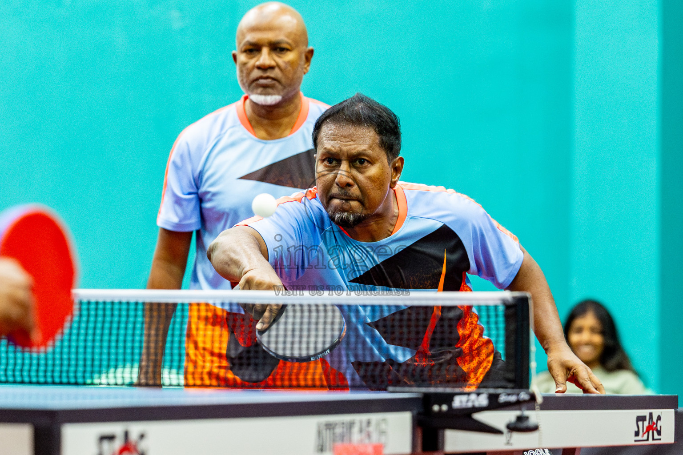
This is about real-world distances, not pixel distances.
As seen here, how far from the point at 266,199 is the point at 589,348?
4.45m

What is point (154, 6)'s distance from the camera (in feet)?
33.2

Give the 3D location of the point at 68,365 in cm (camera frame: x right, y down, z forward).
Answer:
(-61, 31, 349)

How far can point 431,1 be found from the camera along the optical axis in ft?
35.3

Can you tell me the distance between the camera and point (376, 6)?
34.7 feet

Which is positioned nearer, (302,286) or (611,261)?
(302,286)

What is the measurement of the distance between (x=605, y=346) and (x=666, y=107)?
91.5 inches

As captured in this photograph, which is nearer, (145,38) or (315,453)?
(315,453)

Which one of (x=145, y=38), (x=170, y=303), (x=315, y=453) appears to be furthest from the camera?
(x=145, y=38)

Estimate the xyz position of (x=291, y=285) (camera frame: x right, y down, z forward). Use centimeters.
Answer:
(-15, 18, 485)

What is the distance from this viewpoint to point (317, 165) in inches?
190

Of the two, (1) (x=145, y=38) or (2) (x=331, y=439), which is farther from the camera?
(1) (x=145, y=38)

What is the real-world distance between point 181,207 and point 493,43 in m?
5.27

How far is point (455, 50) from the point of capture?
35.5 ft

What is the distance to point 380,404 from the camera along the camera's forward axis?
9.57ft

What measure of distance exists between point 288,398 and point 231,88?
7625mm

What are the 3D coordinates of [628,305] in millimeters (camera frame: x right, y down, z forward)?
(1977, 537, 10711)

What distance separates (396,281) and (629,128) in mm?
6283

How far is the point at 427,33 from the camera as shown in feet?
35.1

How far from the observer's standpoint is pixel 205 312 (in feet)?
15.3

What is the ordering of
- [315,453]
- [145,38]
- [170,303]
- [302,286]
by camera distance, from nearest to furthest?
[315,453]
[170,303]
[302,286]
[145,38]

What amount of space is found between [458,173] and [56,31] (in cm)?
293

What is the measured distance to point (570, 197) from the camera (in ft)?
37.7
